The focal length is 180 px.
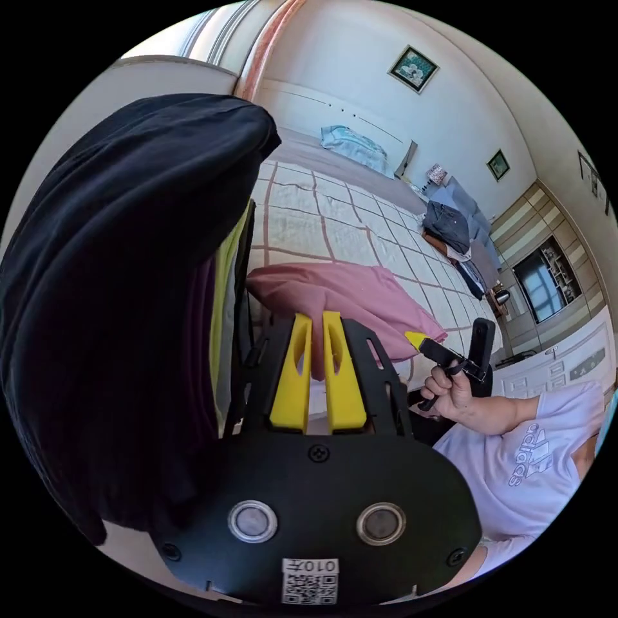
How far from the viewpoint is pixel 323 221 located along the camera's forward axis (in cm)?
57.3

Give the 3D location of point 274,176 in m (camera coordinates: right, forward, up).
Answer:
(-0.157, 0.626, 0.594)

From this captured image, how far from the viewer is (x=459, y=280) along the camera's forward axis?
895 mm

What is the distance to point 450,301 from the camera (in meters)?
0.698

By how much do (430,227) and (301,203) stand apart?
83.3 cm

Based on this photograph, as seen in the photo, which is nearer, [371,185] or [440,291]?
[440,291]

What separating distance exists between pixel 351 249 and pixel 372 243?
132 mm

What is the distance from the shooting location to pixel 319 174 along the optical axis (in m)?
0.800

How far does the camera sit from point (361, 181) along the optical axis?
1007 millimetres

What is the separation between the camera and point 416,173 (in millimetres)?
1837

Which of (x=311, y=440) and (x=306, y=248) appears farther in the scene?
(x=306, y=248)

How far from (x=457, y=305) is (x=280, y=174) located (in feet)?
3.398

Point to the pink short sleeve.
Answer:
[360,296]

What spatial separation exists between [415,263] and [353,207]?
1.234ft

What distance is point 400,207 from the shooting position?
1.051m

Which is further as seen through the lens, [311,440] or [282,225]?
[282,225]

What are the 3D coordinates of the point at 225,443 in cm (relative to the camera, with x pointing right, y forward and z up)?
(-2.9, 4.7, -4.3)

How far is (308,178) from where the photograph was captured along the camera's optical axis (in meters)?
0.715
